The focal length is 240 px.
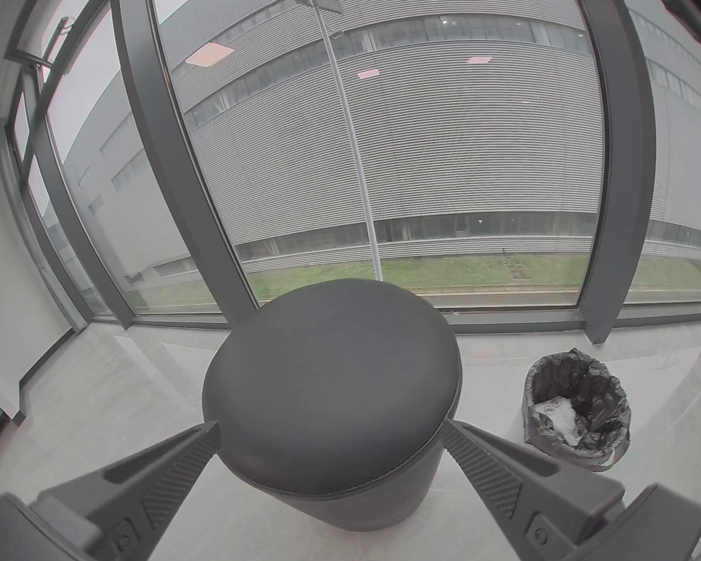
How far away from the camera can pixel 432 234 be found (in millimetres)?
758

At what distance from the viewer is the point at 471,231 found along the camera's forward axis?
721mm

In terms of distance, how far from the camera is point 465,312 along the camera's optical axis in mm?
847

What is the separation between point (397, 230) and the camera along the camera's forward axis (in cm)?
77.7

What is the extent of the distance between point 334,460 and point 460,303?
0.83 m

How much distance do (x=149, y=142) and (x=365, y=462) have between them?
3.366ft

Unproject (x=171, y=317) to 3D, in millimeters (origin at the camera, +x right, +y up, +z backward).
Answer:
(-1207, -227, -1311)

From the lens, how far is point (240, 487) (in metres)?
0.45

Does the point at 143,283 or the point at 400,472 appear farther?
the point at 143,283

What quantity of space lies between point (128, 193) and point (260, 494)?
59.47 inches

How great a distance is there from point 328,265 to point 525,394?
734 millimetres

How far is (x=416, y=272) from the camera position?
0.84 m

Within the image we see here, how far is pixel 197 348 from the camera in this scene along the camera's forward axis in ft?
3.40

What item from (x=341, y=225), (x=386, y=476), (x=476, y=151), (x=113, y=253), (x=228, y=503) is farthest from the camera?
(x=113, y=253)

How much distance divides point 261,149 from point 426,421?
33.79 inches

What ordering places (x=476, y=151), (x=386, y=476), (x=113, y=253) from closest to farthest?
1. (x=386, y=476)
2. (x=476, y=151)
3. (x=113, y=253)

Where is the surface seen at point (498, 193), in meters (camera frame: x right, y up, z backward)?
(0.450, 0.270, -0.642)

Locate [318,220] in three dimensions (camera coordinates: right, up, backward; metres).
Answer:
(-0.109, 0.211, -0.812)

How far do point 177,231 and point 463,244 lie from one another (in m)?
1.25

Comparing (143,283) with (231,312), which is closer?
(231,312)

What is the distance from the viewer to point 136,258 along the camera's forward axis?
1.17 metres

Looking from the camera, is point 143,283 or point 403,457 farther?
point 143,283

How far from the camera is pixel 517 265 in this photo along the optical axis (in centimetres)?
73.6
